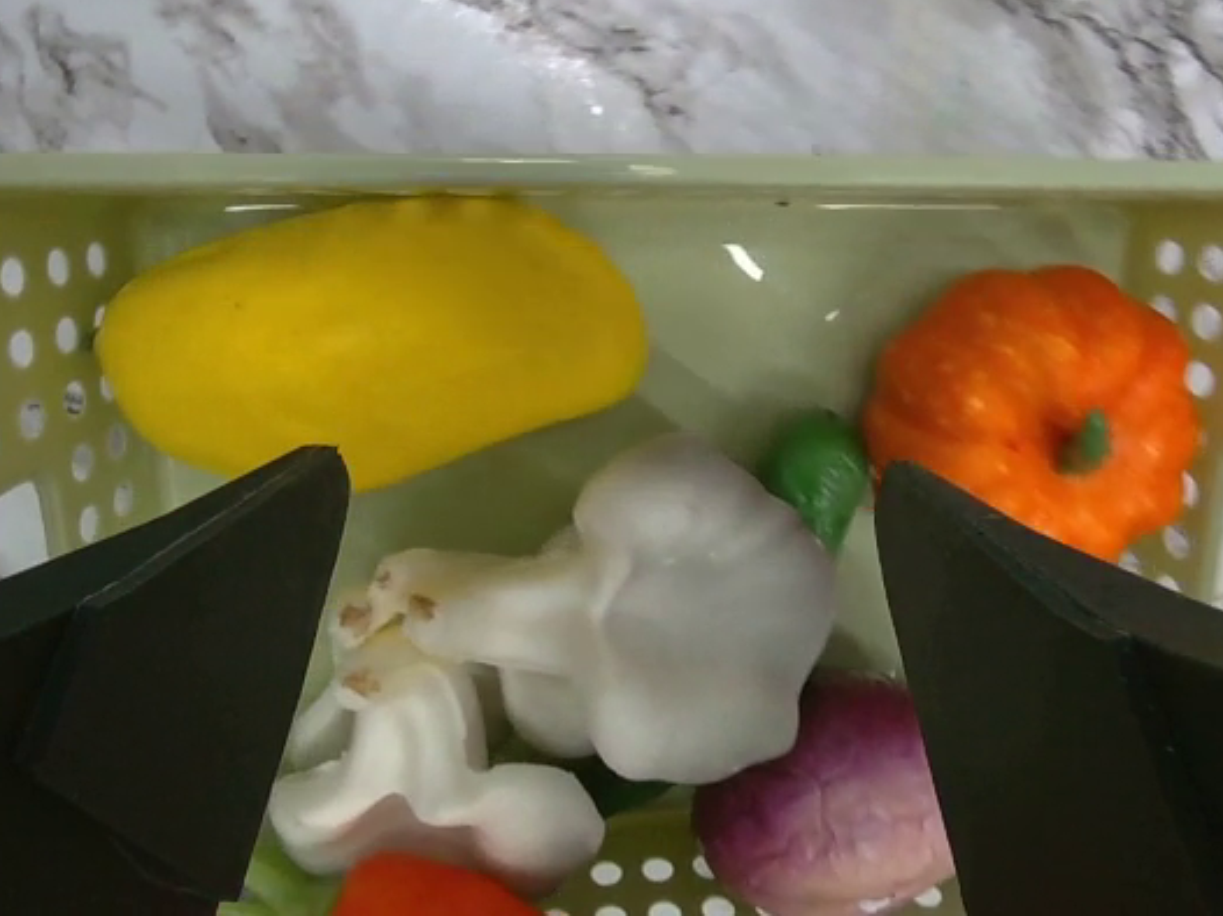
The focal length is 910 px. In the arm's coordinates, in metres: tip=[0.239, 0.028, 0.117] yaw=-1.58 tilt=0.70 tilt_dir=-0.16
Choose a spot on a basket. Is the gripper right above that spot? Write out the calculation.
Basket: at (770, 266)
Spot straight below the gripper: (579, 406)
Gap right in the image ~ 0.055 m
Gap up in the image ~ 0.029 m
Image right, in the arm's axes = (cos(yaw), sin(yaw)) = (cos(-1.58), sin(-1.58)) = (-0.009, -1.000)
Image up, in the arm's axes = (-sin(yaw), cos(yaw)) = (1.000, -0.009)
Move = gap right * image right + gap up * image up = 0.055 * (-0.009, -1.000) + 0.029 * (1.000, -0.009) = (0.029, -0.055) m
Target = tip + move = (0.239, 0.028) + (0.029, -0.055) = (0.268, -0.027) m
Distance to move = sqrt(0.029**2 + (-0.055)**2) = 0.062 m
Lined up (within 0.02 m)? 0.062 >= 0.02, so no
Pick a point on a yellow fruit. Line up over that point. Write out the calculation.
Yellow fruit: at (398, 333)
Spot straight below the gripper: (579, 406)
Gap right in the image ~ -0.037 m
Gap up in the image ~ 0.019 m
Image right, in the arm's axes = (cos(yaw), sin(yaw)) = (cos(-1.58), sin(-1.58)) = (-0.009, -1.000)
Image up, in the arm's axes = (-sin(yaw), cos(yaw)) = (1.000, -0.009)
Move = gap right * image right + gap up * image up = -0.037 * (-0.009, -1.000) + 0.019 * (1.000, -0.009) = (0.019, 0.037) m
Target = tip + move = (0.239, 0.028) + (0.019, 0.037) = (0.258, 0.065) m
Distance to move = sqrt(0.019**2 + 0.037**2) = 0.042 m
Lined up to begin with (within 0.02 m)? 0.042 >= 0.02, so no
